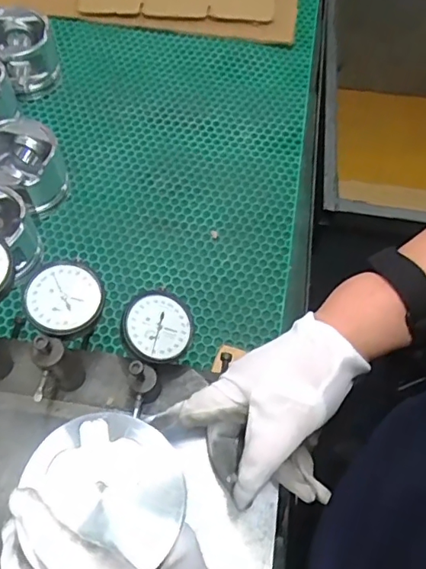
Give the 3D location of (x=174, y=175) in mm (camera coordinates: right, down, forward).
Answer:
(-52, -147, 681)

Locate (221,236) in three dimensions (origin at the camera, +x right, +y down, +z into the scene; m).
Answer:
(0.011, -0.060, 0.644)

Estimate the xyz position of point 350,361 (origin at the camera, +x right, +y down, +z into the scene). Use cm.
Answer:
(8.6, 4.8, 32.0)

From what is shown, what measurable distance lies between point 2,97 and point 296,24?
1.832ft

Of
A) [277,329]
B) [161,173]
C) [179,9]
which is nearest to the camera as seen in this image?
[277,329]

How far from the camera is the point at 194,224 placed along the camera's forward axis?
646 mm

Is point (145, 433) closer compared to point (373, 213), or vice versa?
point (145, 433)

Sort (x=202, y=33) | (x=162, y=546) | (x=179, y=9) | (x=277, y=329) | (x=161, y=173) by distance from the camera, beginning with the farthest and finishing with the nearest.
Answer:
(x=179, y=9) → (x=202, y=33) → (x=161, y=173) → (x=277, y=329) → (x=162, y=546)

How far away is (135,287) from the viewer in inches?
23.66

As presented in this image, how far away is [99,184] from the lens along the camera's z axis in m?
0.670

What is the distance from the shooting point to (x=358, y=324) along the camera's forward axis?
0.330 meters

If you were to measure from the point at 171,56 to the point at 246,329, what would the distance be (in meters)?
0.482

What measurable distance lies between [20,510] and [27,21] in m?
0.684

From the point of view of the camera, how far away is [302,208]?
67.6 centimetres

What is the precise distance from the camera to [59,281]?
0.364m

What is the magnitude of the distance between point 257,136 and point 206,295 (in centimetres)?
27.4

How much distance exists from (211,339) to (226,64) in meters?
0.487

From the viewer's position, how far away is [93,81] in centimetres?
77.3

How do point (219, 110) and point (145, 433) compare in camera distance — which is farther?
point (219, 110)

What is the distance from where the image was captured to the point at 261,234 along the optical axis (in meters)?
0.646

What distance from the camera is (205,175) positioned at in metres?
0.689

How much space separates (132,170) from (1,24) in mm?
290

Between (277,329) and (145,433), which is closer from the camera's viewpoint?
(145,433)
